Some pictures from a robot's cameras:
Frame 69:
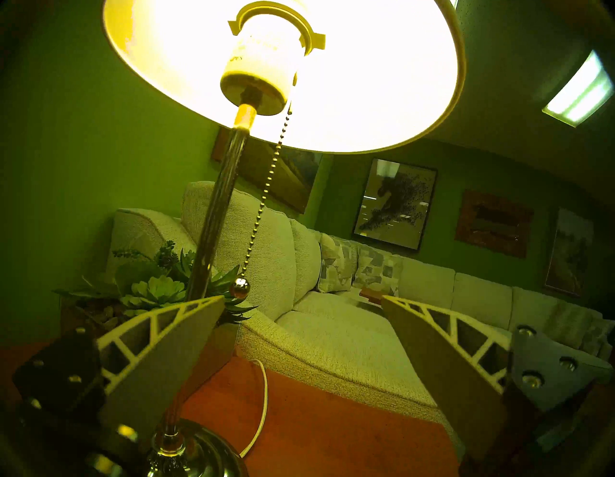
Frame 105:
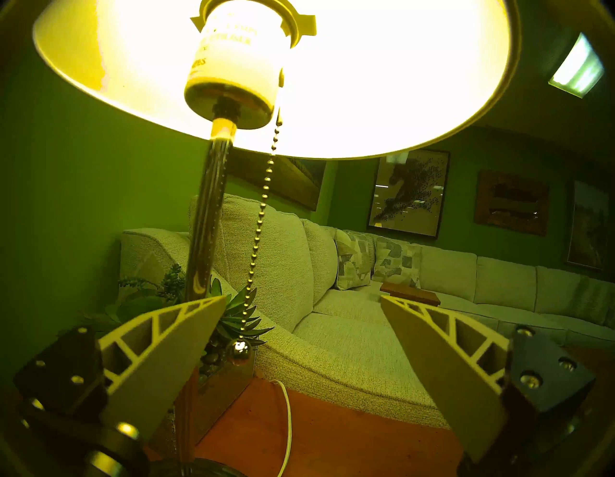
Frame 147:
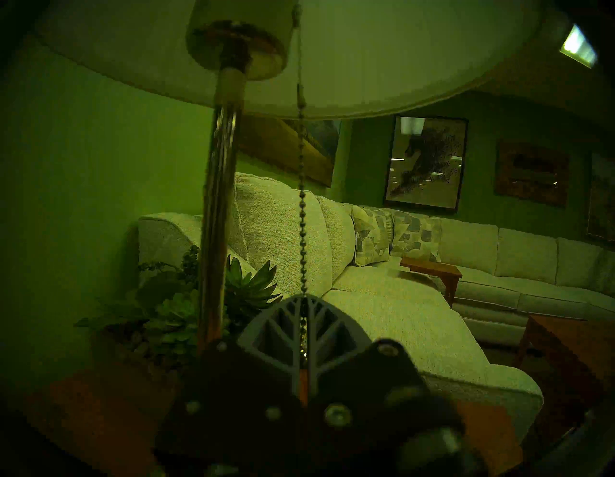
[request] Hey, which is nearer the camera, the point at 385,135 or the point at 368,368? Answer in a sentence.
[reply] Of the point at 385,135 and the point at 368,368, the lower depth value goes to the point at 368,368.
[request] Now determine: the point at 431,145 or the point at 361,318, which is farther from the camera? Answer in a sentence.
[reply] Of the two, the point at 431,145 and the point at 361,318, the farther is the point at 431,145.
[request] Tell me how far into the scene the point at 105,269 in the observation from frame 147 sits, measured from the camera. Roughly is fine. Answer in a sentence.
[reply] From where the picture was taken, the point at 105,269 in the observation from frame 147 is about 52 cm away.
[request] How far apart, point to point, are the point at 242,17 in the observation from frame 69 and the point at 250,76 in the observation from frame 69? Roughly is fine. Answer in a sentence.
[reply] The vector from the point at 242,17 in the observation from frame 69 to the point at 250,76 in the observation from frame 69 has a length of 5 cm.
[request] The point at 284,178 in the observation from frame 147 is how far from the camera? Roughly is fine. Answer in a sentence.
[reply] The estimated depth of the point at 284,178 in the observation from frame 147 from the camera is 129 cm.
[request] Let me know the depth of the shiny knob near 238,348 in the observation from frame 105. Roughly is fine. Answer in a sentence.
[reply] The depth at the shiny knob near 238,348 in the observation from frame 105 is 12 cm.
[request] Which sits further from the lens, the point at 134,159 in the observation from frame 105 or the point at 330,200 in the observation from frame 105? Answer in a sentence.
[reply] When the point at 330,200 in the observation from frame 105 and the point at 134,159 in the observation from frame 105 are compared by camera distance, the farther is the point at 330,200 in the observation from frame 105.
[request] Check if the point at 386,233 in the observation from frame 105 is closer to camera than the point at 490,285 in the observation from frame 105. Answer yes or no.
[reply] No
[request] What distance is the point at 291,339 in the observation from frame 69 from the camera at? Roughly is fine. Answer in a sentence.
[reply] The distance between the camera and the point at 291,339 in the observation from frame 69 comes out to 48 cm.
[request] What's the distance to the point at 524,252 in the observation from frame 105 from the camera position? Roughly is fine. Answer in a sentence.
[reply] From the lens, the point at 524,252 in the observation from frame 105 is about 218 cm away.
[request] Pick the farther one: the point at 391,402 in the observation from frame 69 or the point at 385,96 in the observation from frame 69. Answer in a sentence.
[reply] Of the point at 391,402 in the observation from frame 69 and the point at 385,96 in the observation from frame 69, the more distant from the viewpoint is the point at 391,402 in the observation from frame 69.
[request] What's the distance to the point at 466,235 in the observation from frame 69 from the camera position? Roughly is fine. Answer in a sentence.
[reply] The depth at the point at 466,235 in the observation from frame 69 is 248 cm.
